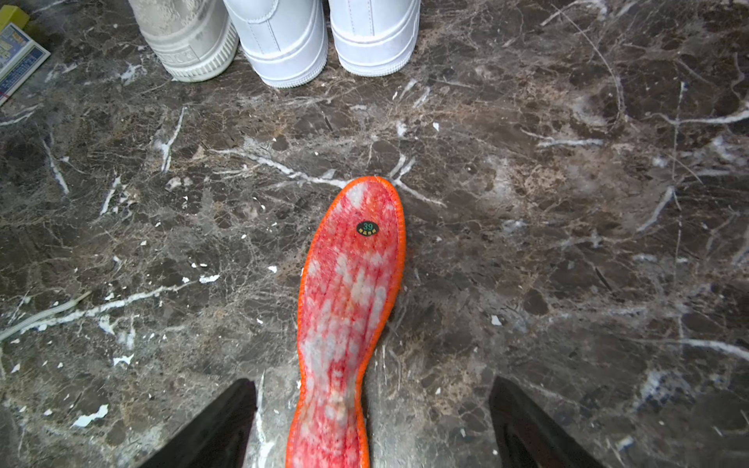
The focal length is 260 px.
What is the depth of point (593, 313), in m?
0.182
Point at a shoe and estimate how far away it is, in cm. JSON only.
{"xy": [279, 26], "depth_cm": 21.0}
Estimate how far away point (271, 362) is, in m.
0.203
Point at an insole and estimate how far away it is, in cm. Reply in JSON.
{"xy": [352, 275], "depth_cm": 19.4}
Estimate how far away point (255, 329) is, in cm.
21.2
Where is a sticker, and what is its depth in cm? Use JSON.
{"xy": [368, 228], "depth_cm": 20.7}
